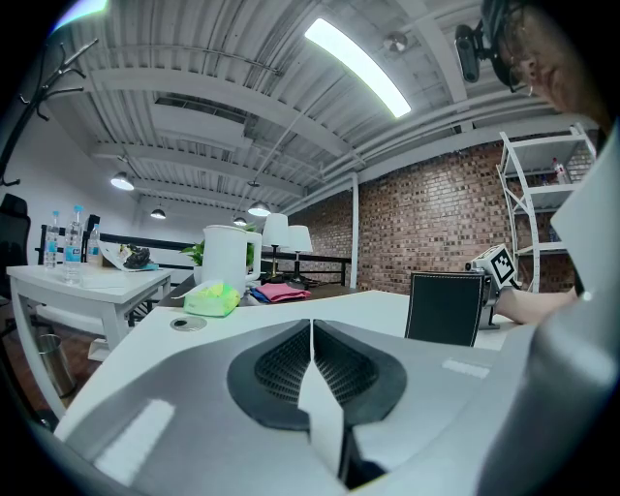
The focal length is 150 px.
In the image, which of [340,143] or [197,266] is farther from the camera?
[340,143]

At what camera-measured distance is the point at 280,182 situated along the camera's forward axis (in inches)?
150.27

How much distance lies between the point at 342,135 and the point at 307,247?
2.415 metres

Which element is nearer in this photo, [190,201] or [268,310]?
[268,310]

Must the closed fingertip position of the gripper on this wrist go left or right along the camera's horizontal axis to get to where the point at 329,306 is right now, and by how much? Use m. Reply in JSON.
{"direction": "right", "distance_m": 0.050}

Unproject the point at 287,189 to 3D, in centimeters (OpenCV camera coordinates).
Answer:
(-65.7, -167.1, 393.8)

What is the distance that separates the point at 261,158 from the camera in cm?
299.2

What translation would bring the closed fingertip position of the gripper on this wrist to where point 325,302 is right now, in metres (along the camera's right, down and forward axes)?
(0.043, 0.126, 0.353)

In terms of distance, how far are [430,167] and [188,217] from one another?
6644 millimetres

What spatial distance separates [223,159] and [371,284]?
4184 mm

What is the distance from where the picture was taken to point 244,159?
2.981 metres

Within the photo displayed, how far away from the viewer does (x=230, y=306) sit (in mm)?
286

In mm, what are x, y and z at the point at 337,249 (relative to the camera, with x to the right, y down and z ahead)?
(576, 22, 3074)

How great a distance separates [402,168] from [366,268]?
5.910ft

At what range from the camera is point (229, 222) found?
5166 millimetres

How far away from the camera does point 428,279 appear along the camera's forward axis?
0.505 feet

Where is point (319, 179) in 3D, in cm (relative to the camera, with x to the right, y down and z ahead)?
(20.3, -161.0, 323.2)

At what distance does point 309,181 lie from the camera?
3938 mm

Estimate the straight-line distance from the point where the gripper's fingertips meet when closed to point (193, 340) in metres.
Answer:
0.207

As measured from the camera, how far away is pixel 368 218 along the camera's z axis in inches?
97.31

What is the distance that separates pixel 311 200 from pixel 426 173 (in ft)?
9.386

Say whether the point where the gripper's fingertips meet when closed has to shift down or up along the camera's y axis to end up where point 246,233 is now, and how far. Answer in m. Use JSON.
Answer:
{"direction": "up", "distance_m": 0.105}

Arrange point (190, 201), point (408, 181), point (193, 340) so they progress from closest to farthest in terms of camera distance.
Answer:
point (193, 340) → point (408, 181) → point (190, 201)

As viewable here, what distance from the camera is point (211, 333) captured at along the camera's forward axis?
0.192 metres

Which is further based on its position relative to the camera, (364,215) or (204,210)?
(204,210)

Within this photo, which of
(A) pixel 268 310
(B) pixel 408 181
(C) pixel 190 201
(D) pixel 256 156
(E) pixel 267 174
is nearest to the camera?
(A) pixel 268 310

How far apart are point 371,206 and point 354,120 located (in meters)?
1.485
